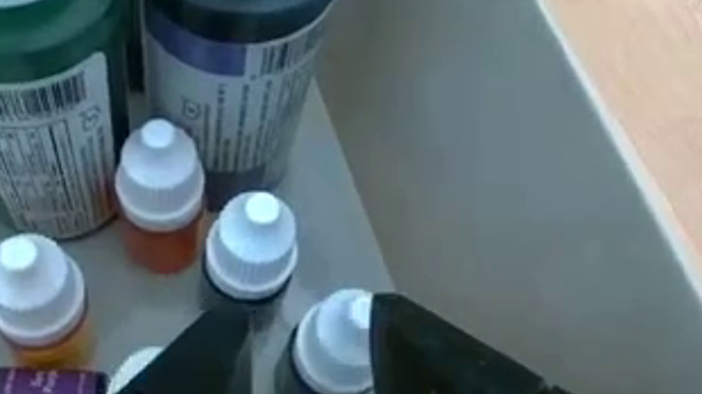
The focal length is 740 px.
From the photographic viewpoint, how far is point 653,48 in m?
0.237

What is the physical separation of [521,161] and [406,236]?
0.151 ft

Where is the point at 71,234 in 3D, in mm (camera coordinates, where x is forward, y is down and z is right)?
(160, 9, -64)

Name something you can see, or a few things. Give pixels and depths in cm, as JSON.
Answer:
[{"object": "tray", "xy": [524, 193], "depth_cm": 12.9}, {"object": "green bottle", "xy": [3, 1], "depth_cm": 9.2}]

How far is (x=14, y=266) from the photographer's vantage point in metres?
0.119

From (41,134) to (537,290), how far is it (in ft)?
0.292

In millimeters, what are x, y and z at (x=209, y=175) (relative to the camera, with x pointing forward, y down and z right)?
(158, -5, -31)

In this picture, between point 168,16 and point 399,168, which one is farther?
point 399,168

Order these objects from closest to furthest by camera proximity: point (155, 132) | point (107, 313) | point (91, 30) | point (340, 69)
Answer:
point (91, 30) → point (155, 132) → point (107, 313) → point (340, 69)

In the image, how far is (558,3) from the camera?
23.7 cm

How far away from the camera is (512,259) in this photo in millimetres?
135

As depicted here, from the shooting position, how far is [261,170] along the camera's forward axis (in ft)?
0.532

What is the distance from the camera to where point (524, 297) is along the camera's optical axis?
0.439 feet

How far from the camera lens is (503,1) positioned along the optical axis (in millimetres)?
124

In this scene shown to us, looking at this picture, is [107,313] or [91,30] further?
[107,313]

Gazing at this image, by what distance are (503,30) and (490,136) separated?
0.019 metres

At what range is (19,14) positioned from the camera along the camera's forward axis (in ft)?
0.318

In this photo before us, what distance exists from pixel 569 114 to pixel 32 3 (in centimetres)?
8.1
